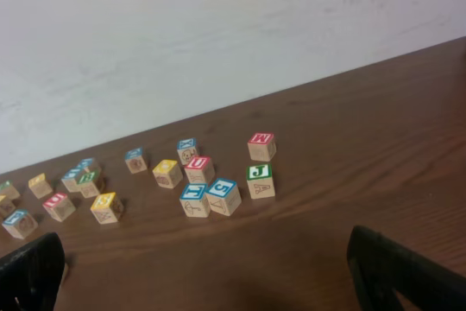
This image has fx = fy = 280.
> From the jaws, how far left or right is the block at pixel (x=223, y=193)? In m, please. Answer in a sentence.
To be in line with the block at pixel (x=223, y=193), the fingertips should slide 0.026 m to the right.
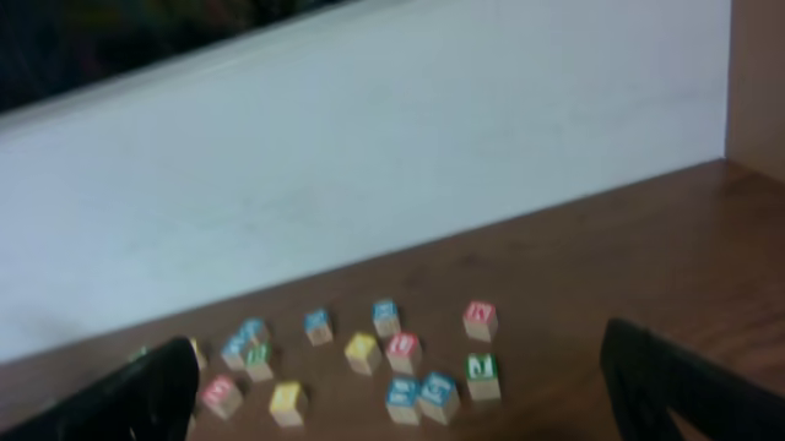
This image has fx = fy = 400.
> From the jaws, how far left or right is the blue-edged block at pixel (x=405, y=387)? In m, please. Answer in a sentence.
To be in line with the blue-edged block at pixel (x=405, y=387), the fingertips should slide 0.016 m to the right.
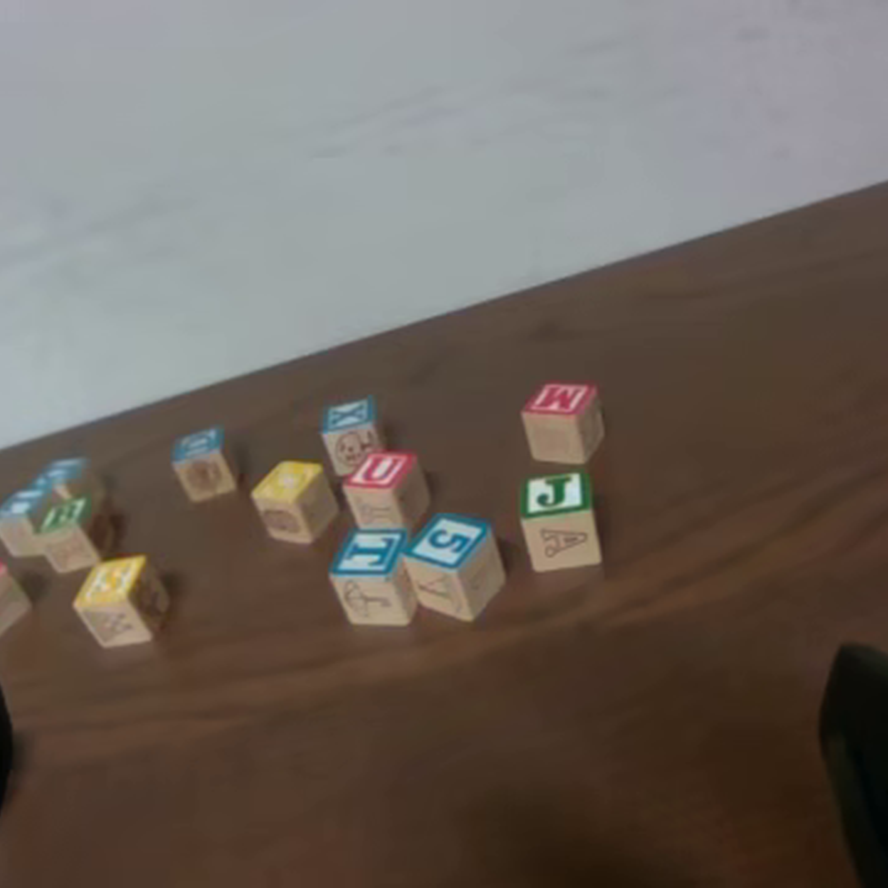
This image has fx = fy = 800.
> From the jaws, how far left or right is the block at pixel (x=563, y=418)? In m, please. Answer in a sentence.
To be in line with the block at pixel (x=563, y=418), the fingertips should slide 0.080 m to the right.
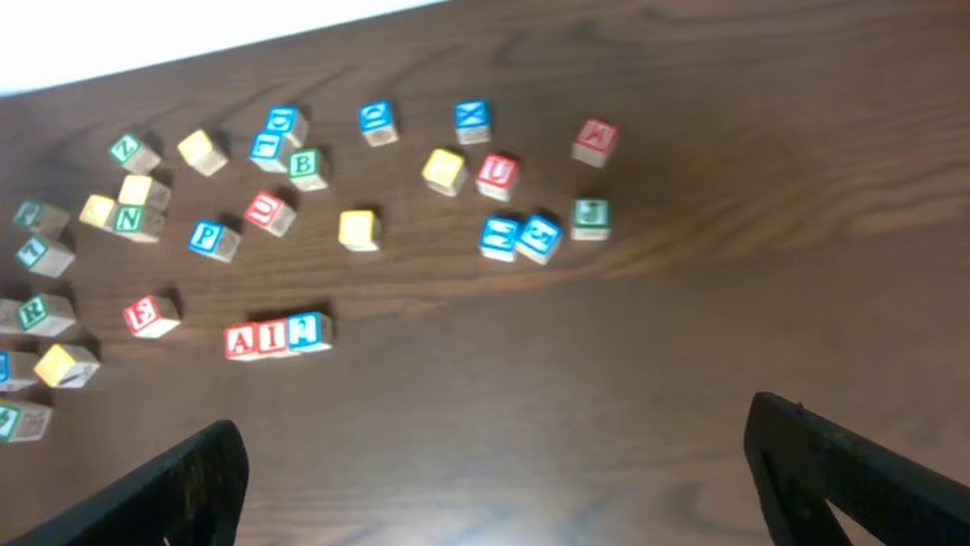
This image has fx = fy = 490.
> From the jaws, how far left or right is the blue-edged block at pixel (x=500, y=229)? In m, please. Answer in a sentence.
To be in line with the blue-edged block at pixel (x=500, y=229), the fingertips should slide 0.016 m to the right.
